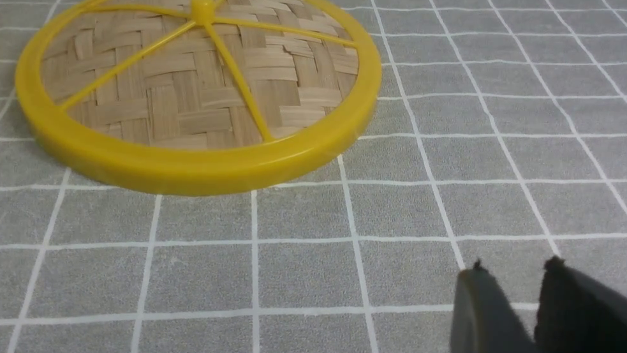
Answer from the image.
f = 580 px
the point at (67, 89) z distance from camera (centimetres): 31.8
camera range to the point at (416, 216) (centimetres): 29.9
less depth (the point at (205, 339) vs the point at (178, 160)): point at (205, 339)
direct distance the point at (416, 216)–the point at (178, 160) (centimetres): 12.5
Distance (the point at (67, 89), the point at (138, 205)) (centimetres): 8.3
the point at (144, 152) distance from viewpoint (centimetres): 29.0
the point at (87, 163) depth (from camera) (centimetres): 29.4
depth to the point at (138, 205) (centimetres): 29.2
